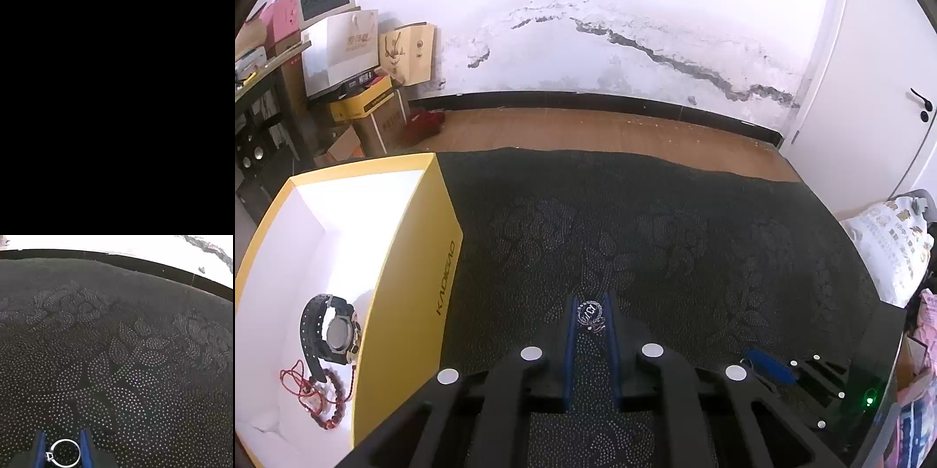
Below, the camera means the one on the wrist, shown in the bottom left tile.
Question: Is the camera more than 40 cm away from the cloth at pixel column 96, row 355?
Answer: No.

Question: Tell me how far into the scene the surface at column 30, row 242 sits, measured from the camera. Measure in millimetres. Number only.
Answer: 1337

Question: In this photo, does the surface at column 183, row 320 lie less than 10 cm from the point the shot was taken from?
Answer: No.

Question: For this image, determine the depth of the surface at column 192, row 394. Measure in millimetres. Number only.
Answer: 164

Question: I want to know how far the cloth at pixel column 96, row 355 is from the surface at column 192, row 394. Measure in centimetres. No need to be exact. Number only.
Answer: 9

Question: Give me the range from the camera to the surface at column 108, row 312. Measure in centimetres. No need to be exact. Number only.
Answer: 22

